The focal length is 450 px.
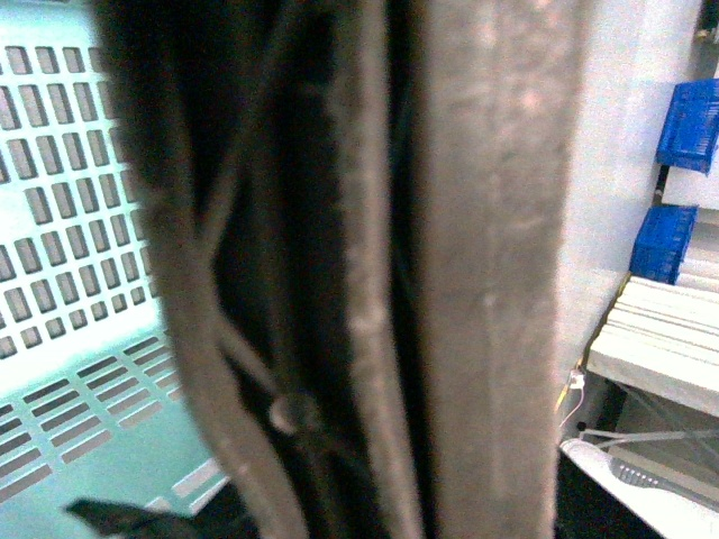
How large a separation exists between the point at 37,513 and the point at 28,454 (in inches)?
1.58

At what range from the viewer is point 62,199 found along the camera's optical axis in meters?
0.268

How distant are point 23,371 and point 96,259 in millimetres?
78

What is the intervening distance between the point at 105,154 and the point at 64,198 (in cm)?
3.6

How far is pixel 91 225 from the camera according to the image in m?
0.284

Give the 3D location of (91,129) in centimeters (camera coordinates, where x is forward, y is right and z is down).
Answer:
(27.0, -16.3, -8.9)

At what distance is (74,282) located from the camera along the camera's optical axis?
0.284 metres

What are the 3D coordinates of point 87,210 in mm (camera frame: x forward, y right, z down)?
(280, -171, -41)

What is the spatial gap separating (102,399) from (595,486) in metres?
0.279

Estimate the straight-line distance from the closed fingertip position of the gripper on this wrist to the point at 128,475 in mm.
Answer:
195

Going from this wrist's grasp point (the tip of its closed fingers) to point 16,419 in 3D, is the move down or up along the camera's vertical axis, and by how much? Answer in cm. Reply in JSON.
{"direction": "down", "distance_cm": 6.0}

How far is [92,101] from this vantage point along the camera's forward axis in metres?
0.267

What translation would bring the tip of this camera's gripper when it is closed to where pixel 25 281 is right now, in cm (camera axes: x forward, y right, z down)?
(16.2, -20.7, -1.8)

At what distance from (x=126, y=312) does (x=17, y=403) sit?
81 millimetres

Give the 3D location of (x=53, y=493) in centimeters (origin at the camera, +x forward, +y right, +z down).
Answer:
(21.6, -14.9, 10.6)

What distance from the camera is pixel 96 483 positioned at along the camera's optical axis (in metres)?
0.222

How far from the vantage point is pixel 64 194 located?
26.8 centimetres

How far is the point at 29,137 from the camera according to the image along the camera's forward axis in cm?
24.8

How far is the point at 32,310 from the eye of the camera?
26.9cm

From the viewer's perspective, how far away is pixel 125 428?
0.825ft

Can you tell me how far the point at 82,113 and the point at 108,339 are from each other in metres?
0.147
